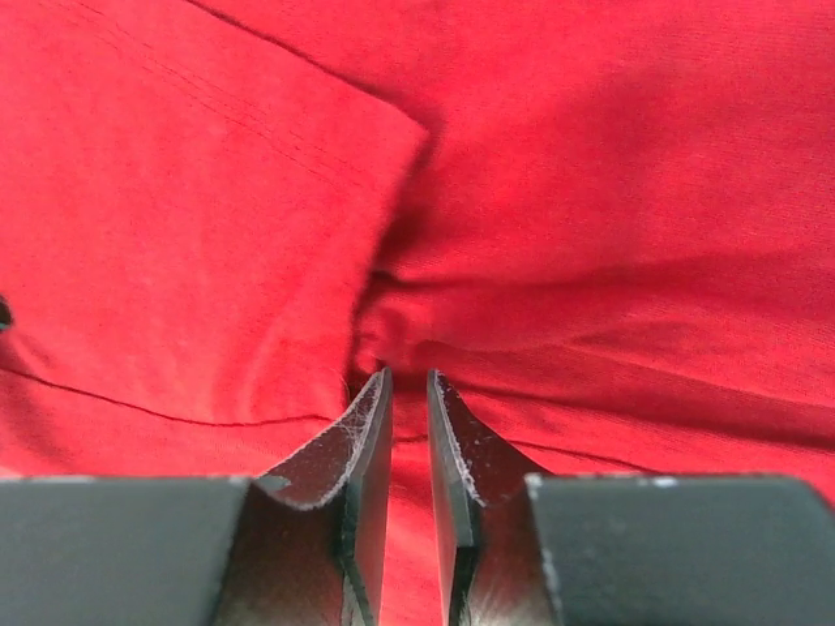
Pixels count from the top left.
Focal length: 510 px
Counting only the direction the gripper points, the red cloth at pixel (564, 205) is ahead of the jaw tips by 2 centimetres.
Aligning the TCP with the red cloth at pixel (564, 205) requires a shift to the right.
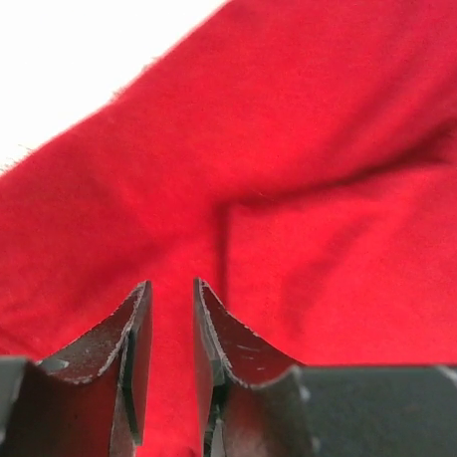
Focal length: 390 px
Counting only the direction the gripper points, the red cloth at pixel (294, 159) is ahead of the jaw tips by 6 centimetres.
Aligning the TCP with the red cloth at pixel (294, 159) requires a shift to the right.
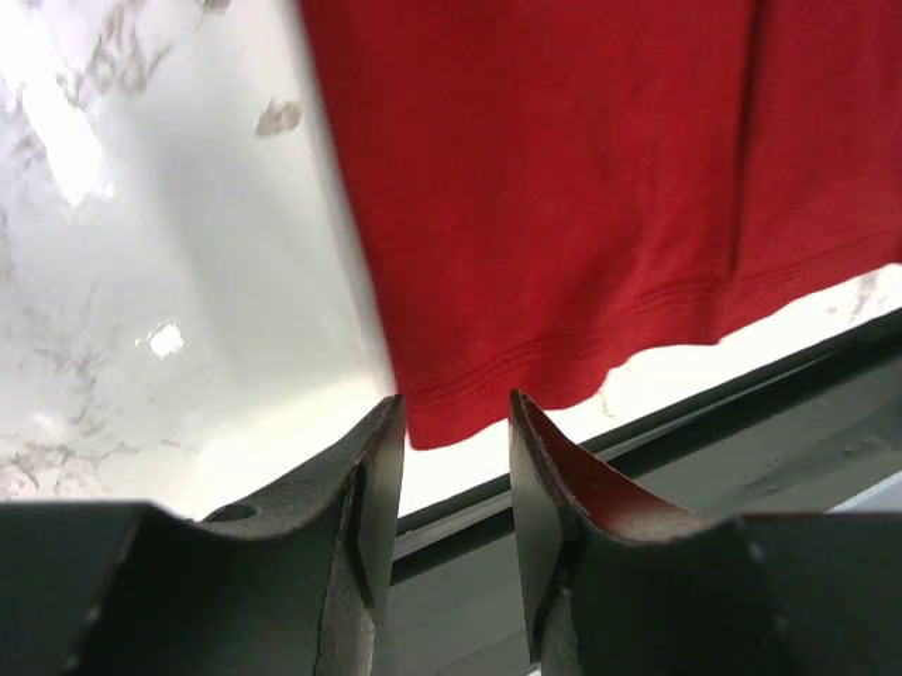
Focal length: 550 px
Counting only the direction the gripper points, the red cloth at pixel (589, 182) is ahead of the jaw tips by 5 centimetres.
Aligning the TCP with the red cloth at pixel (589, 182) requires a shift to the right.
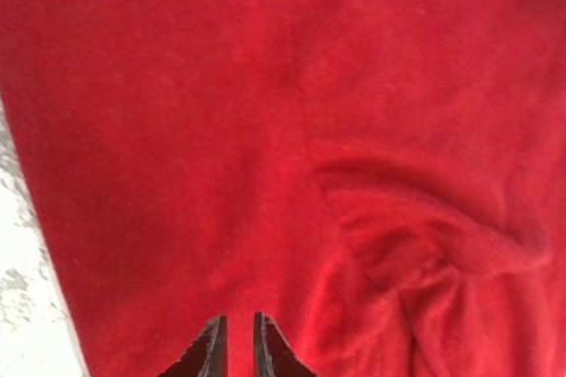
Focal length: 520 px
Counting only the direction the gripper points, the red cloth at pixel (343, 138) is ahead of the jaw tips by 6 centimetres.
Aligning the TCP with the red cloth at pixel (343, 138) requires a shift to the right.
